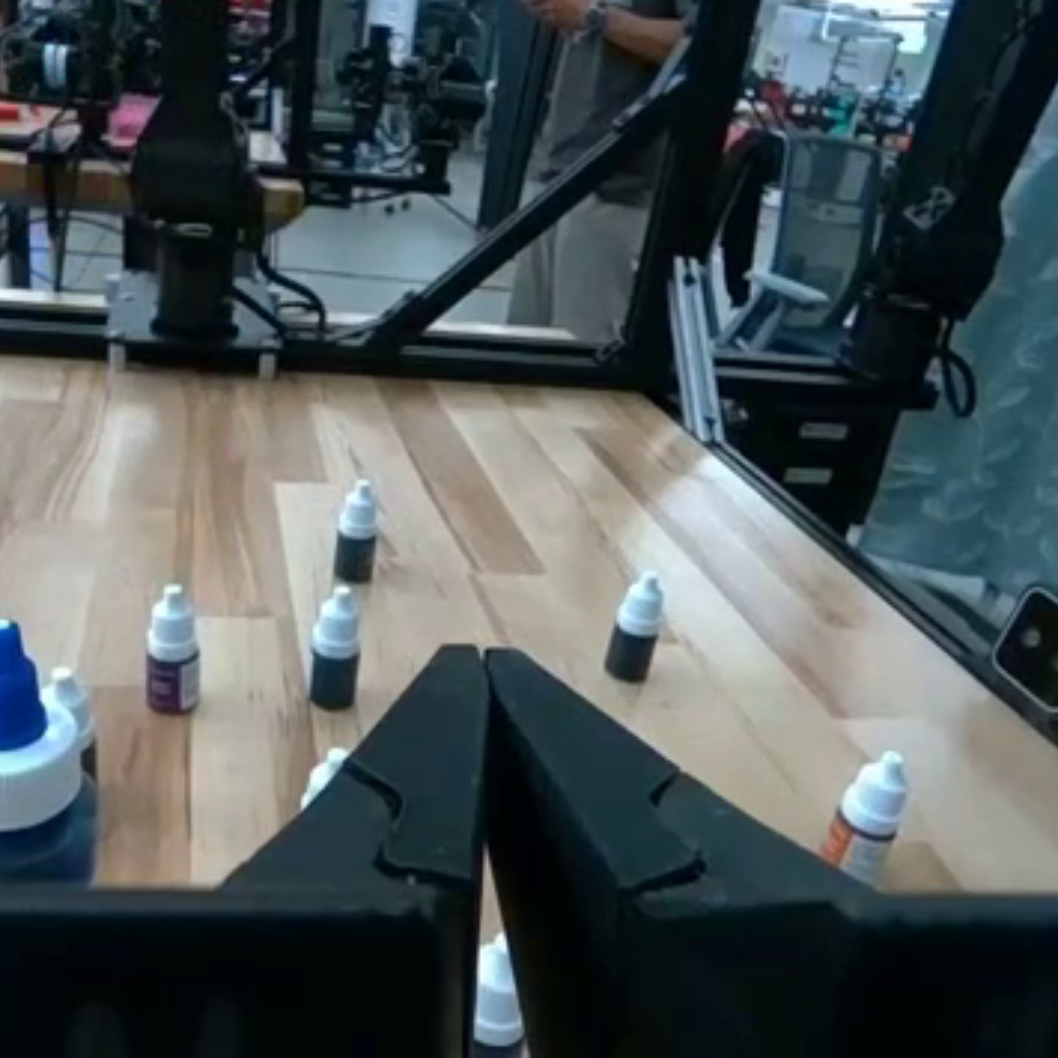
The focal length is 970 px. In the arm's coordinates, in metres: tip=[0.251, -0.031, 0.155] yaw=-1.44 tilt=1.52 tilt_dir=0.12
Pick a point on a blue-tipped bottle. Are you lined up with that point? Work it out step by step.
Blue-tipped bottle: at (13, 818)
Spot straight below the gripper: below the image
Gap right in the image ~ -0.082 m
Gap up in the image ~ 0.061 m
Image right, in the arm's axes = (cos(yaw), sin(yaw)) = (cos(-1.44), sin(-1.44)) = (0.130, -0.991)
Image up, in the arm's axes = (-sin(yaw), cos(yaw)) = (0.991, 0.130)
Move = gap right * image right + gap up * image up = -0.082 * (0.130, -0.991) + 0.061 * (0.991, 0.130) = (0.050, 0.089) m
New position = tip + move = (0.251, -0.031) + (0.050, 0.089) = (0.301, 0.058) m
Distance to move = sqrt(0.050**2 + 0.089**2) = 0.102 m
Lined up (within 0.02 m)? 0.102 >= 0.02, so no
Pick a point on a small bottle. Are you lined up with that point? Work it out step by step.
Small bottle: at (171, 624)
Spot straight below the gripper: below the image
Gap right in the image ~ -0.084 m
Gap up in the image ~ 0.214 m
Image right, in the arm's axes = (cos(yaw), sin(yaw)) = (cos(-1.44), sin(-1.44)) = (0.130, -0.991)
Image up, in the arm's axes = (-sin(yaw), cos(yaw)) = (0.991, 0.130)
Move = gap right * image right + gap up * image up = -0.084 * (0.130, -0.991) + 0.214 * (0.991, 0.130) = (0.201, 0.111) m
New position = tip + move = (0.251, -0.031) + (0.201, 0.111) = (0.452, 0.080) m
Distance to move = sqrt(0.201**2 + 0.111**2) = 0.230 m
Lined up (within 0.02 m)? 0.230 >= 0.02, so no
